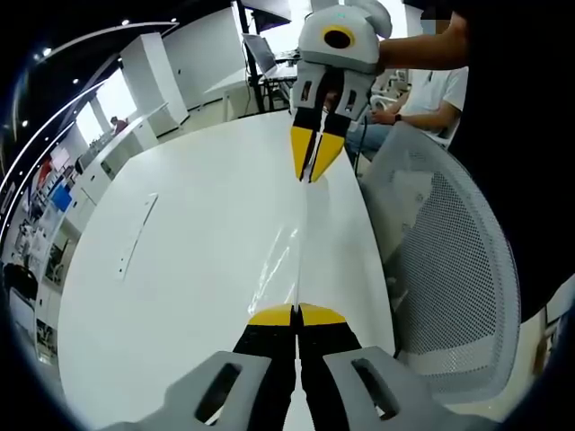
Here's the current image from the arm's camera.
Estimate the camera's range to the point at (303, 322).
8.4 cm.
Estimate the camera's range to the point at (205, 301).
27.8 cm.
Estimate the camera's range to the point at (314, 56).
13.6 cm.
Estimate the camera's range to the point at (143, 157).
74.9 cm.
